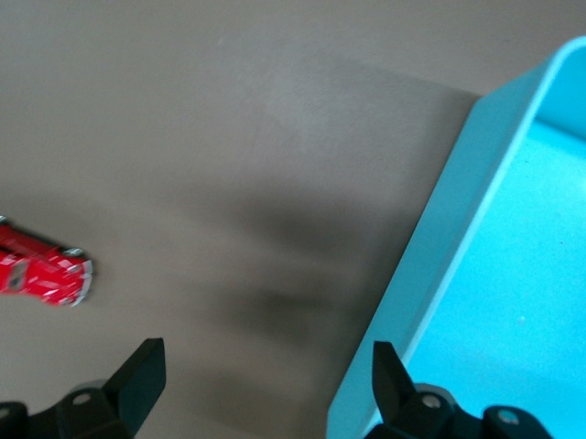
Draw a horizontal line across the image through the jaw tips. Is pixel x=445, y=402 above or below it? Below.
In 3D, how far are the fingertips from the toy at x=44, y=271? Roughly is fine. ~22 cm.
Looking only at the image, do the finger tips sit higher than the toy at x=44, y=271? No.
